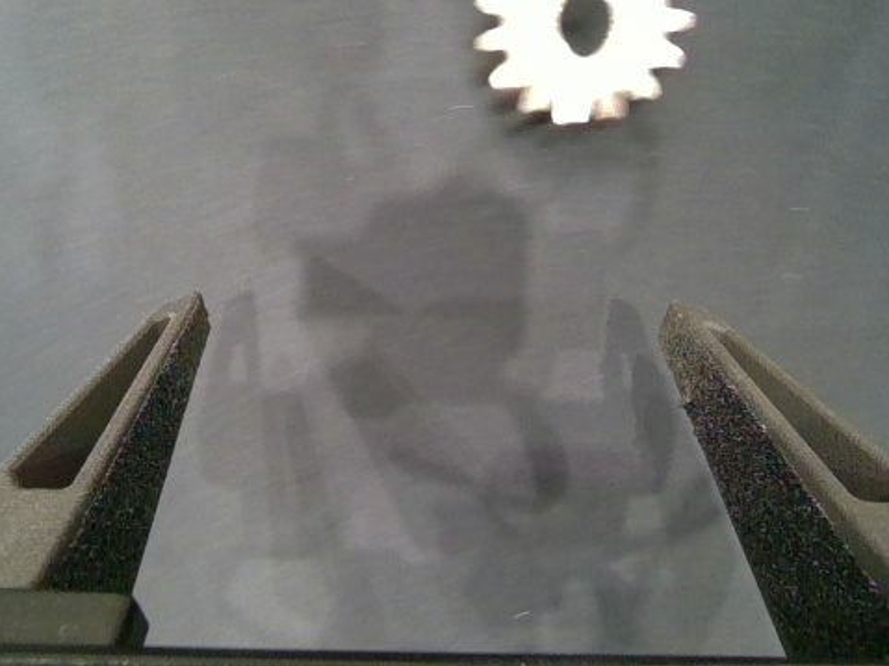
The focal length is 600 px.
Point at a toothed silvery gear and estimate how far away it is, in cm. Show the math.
Position in the image: (576, 86)
Edge pixels: (503, 62), (683, 62)
Apparent size = 683 − 503 = 180 px
Physical size ≈ 4.4 cm
Depth = focal length × physical size ÷ apparent size = 600 × 4.4 ÷ 180 = 14.7 cm
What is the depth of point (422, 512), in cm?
16.5
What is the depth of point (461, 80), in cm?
14.7
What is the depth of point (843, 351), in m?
0.158
